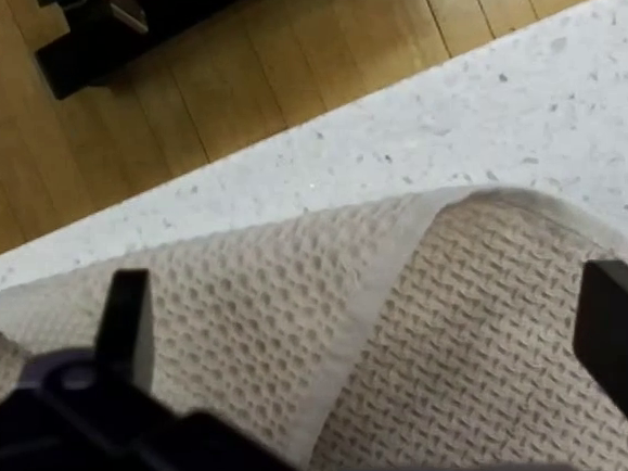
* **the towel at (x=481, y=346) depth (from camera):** 9.1 in.
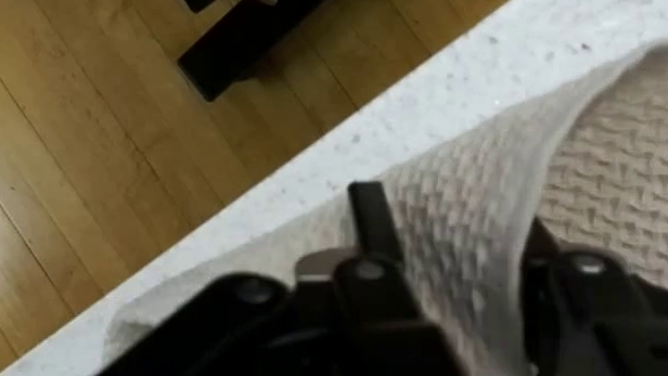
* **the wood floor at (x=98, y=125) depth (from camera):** 44.9 in.
